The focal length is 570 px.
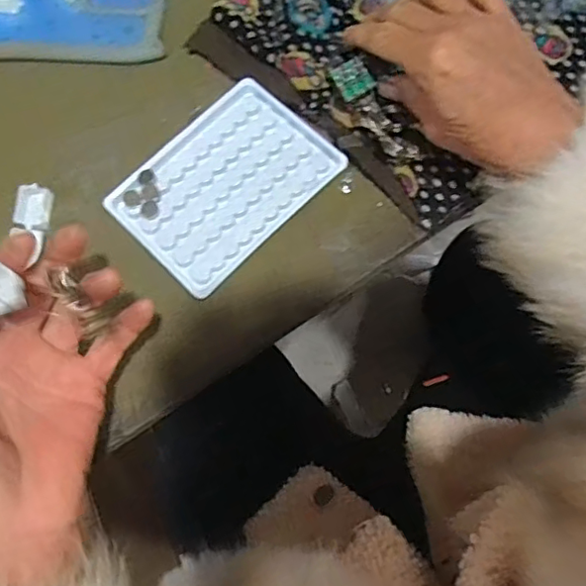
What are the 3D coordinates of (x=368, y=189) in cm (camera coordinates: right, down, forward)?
(4.9, -6.7, 37.0)

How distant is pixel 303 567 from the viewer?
275 millimetres

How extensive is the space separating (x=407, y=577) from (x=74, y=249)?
0.224 m

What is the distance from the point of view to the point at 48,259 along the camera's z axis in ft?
0.953

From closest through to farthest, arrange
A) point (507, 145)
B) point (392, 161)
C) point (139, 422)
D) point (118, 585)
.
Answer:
point (118, 585)
point (507, 145)
point (139, 422)
point (392, 161)

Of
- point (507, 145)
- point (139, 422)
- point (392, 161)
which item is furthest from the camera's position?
point (392, 161)

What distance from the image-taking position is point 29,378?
276mm

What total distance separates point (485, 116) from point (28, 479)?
0.925 ft

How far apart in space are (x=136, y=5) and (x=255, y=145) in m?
0.143

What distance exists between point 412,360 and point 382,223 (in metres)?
0.694

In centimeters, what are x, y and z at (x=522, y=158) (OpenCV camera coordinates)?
(11.8, -6.9, 29.2)

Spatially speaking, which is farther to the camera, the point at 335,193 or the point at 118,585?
the point at 335,193

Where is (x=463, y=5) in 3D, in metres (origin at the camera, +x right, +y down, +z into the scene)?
(0.102, -0.171, 0.339)

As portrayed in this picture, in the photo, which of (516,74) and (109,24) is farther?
(109,24)

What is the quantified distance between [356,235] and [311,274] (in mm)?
40

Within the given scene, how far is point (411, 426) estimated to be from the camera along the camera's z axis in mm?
457

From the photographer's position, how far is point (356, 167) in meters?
0.372

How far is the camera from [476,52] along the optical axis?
308mm

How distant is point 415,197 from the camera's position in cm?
36.0

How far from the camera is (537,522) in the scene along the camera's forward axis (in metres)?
0.269

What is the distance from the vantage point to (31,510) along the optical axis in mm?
241

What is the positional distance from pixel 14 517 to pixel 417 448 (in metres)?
0.290
